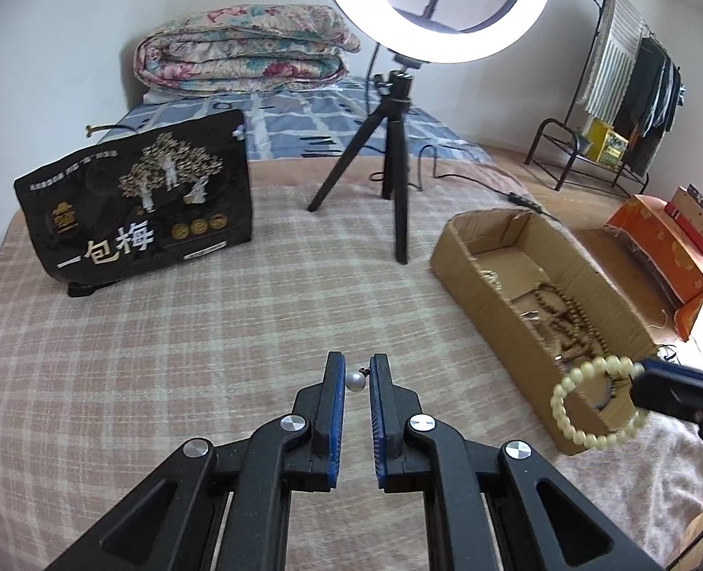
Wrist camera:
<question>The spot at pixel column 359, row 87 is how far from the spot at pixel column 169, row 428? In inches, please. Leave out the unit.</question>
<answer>49</answer>
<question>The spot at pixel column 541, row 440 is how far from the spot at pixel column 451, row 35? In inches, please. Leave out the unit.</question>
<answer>15</answer>
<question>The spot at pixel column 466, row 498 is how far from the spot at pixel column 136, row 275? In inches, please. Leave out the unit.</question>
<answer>13</answer>
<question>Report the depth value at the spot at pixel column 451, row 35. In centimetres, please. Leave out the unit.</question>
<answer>21</answer>
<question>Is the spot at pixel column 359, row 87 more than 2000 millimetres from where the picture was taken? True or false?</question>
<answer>False</answer>
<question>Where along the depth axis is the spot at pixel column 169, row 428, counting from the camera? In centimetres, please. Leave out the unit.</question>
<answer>18</answer>
